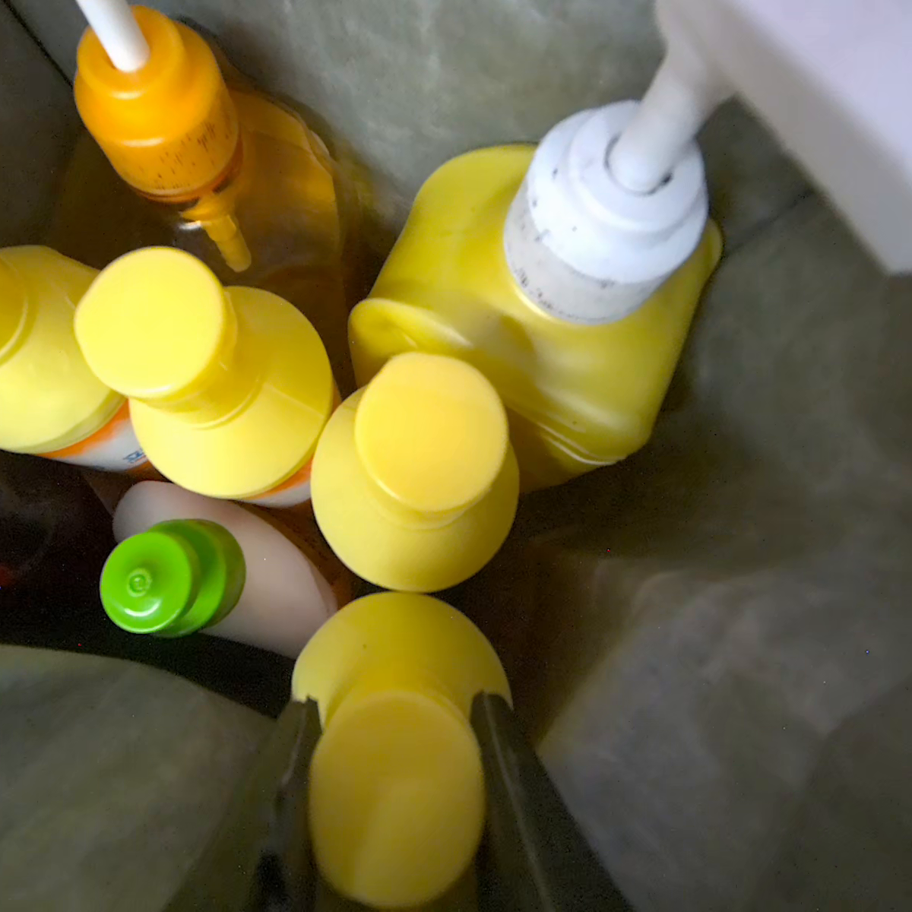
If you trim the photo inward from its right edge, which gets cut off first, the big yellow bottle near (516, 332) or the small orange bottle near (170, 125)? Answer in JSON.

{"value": "the big yellow bottle"}

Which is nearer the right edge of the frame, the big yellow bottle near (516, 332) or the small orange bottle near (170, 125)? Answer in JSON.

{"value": "the big yellow bottle"}

